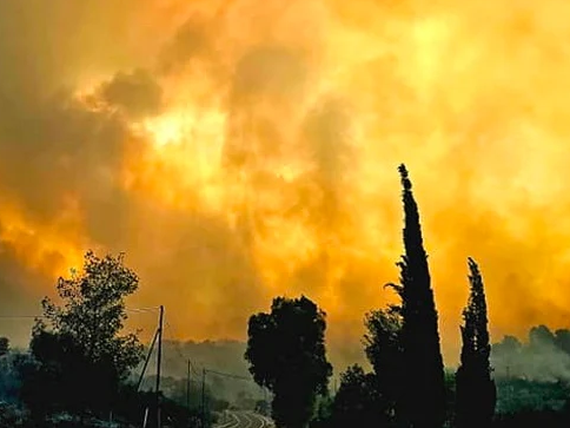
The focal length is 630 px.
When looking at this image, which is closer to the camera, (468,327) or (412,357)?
(412,357)

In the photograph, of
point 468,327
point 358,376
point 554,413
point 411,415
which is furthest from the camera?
point 358,376

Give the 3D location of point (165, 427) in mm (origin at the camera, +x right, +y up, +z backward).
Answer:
(-15096, -26957, -78345)

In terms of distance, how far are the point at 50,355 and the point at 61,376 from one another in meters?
3.20

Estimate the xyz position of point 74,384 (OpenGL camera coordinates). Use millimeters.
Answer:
(-15320, -12465, -44989)

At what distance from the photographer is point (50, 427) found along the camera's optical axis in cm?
3088

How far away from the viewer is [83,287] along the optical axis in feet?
159

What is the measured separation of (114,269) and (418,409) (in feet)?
83.2

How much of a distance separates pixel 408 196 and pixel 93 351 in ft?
86.6

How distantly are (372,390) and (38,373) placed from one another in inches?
1190

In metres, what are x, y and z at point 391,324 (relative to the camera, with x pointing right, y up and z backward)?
(9.77, -10.21, -58.27)

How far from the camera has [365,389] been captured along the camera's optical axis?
63383 mm

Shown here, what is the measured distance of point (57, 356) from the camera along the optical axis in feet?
154

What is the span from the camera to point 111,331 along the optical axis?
4806 centimetres

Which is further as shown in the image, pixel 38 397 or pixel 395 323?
pixel 395 323

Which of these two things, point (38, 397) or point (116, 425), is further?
point (116, 425)

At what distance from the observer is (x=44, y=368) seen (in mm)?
46958

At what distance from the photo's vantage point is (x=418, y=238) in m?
45.0

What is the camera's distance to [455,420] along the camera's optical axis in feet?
183

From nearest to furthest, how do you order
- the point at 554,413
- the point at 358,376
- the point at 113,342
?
the point at 554,413, the point at 113,342, the point at 358,376

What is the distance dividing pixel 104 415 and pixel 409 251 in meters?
36.7

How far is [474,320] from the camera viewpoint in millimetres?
57357

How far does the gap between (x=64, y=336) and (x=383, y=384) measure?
85.6ft
